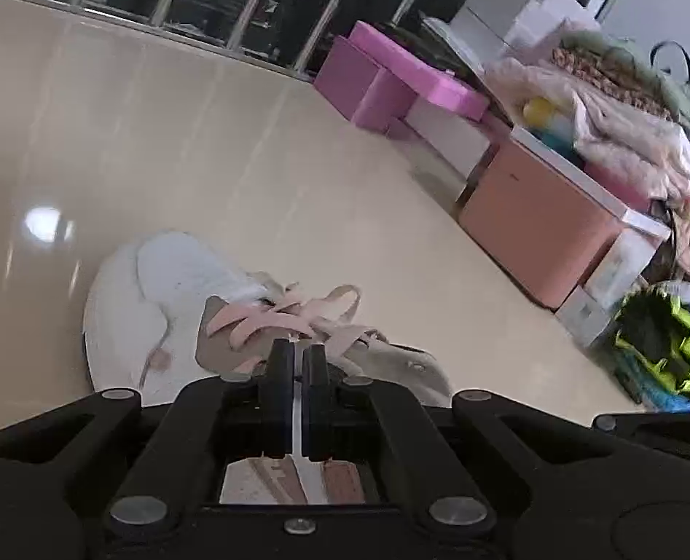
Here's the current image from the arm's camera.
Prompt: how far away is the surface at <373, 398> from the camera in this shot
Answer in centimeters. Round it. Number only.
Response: 10

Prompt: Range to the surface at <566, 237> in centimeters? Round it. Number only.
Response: 56

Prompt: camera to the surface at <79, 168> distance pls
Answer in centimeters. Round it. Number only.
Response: 35

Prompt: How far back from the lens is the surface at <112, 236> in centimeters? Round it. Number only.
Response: 32

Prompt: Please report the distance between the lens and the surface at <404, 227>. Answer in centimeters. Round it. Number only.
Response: 57

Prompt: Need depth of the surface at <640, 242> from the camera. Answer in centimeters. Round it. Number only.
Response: 54

